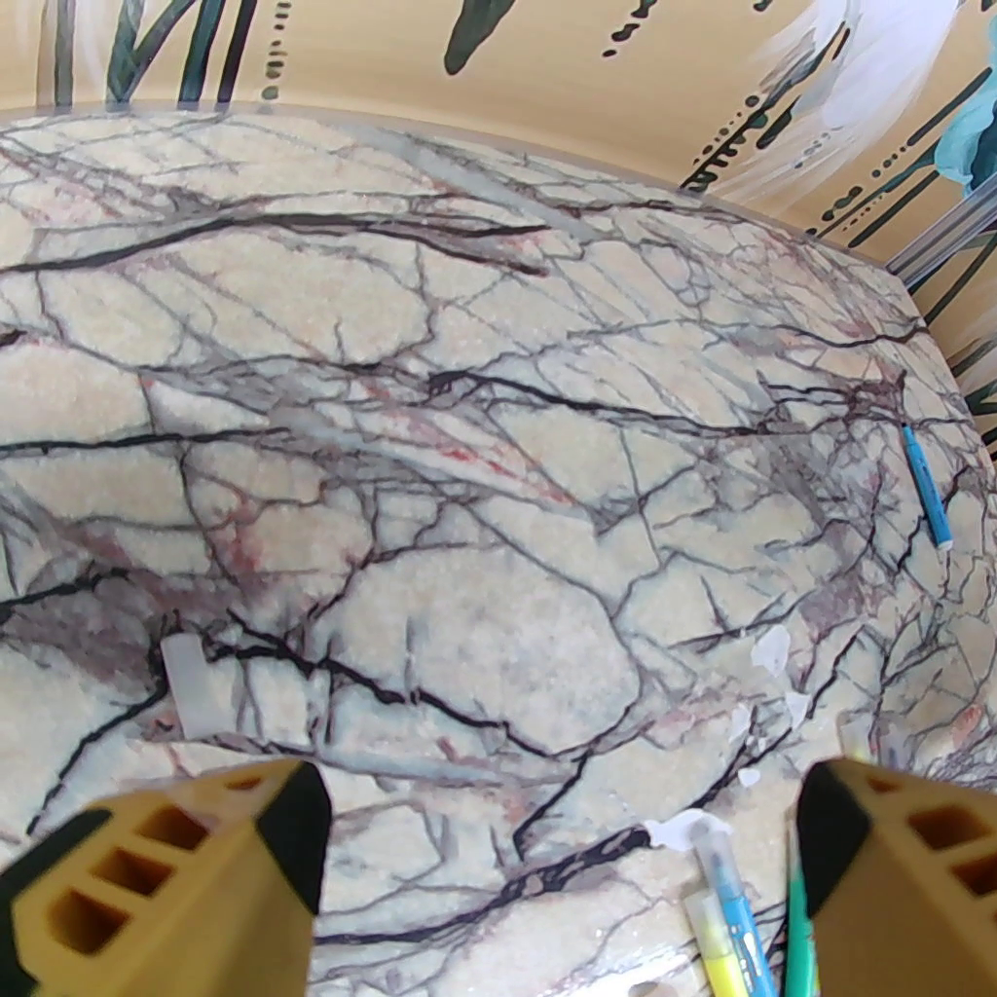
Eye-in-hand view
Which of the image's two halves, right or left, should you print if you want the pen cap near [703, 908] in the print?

Right.

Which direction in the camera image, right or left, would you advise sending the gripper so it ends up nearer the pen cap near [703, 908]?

Right.

